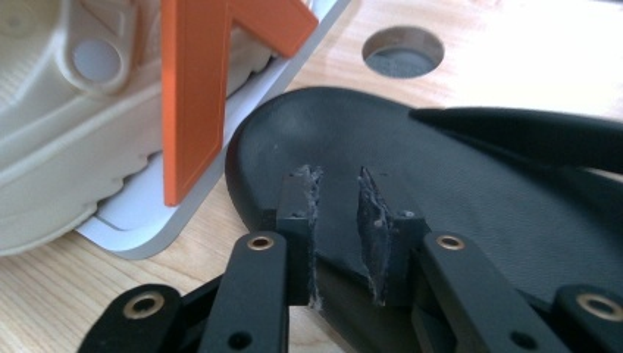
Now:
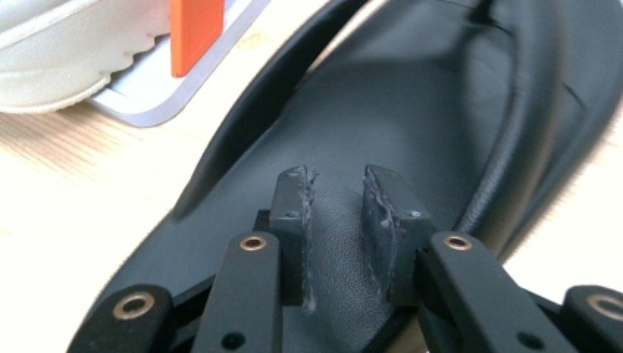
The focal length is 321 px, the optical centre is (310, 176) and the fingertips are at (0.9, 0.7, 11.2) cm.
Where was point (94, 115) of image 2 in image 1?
[79, 241]
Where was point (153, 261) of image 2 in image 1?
out of view
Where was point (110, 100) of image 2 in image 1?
[96, 233]
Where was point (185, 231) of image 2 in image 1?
out of view
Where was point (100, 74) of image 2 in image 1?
[84, 206]
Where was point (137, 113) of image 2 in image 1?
[125, 250]
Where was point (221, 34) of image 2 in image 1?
[219, 152]
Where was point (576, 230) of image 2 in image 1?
out of view
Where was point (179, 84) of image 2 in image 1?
[173, 213]
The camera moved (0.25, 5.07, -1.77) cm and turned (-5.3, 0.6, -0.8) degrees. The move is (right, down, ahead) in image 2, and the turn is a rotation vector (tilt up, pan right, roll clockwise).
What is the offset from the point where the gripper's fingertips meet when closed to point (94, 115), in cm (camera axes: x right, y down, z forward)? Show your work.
Same point in image 1: (79, 241)
Lens distortion: small
Without the rotation = (79, 241) rotated by (5.3, -0.6, 0.8) degrees = (76, 208)
Shift in y = 208 - 115 = 93 px
Pixels from centre = 208 - 176 = 32 px
Depth = (focal length · move down - pixels from centre · move ahead) / shift = (321 · 5.07 - 32 · (-1.77)) / 93 = (1627.47 - (-56.64)) / 93 = 1684.11 / 93 = 18.1 cm
Right of the camera ≈ -12.3 cm
Down from the camera ≈ -3.5 cm
From the fingertips = (right, down, depth) - fingertips = (-12.3, -3.5, 18.1) - (0.9, 0.7, 11.2) = (-13.2, -4.2, 6.9) cm
Between the fingers? no
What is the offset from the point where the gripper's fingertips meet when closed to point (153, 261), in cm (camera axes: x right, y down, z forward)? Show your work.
Same point in image 1: out of view, so can't triangulate
Depth by eye ≈ 11.9 cm
Right of the camera = (x - centre x) · depth / focal length = (153 - 310) · 11.9 / 321 = -5.8 cm
Down from the camera = (y - centre y) · depth / focal length = (261 - 176) · 11.9 / 321 = 3.2 cm
From the fingertips = (right, down, depth) - fingertips = (-5.8, 3.2, 11.9) - (0.9, 0.7, 11.2) = (-6.7, 2.5, 0.7) cm
Between the fingers? no
